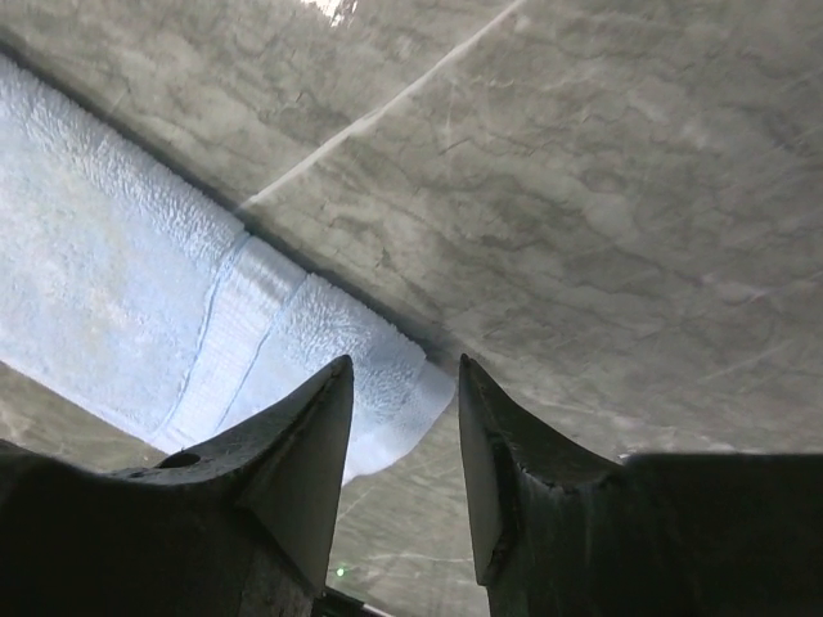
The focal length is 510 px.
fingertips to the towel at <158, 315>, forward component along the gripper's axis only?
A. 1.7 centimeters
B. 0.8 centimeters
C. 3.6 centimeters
C
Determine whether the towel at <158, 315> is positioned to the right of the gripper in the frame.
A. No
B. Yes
A
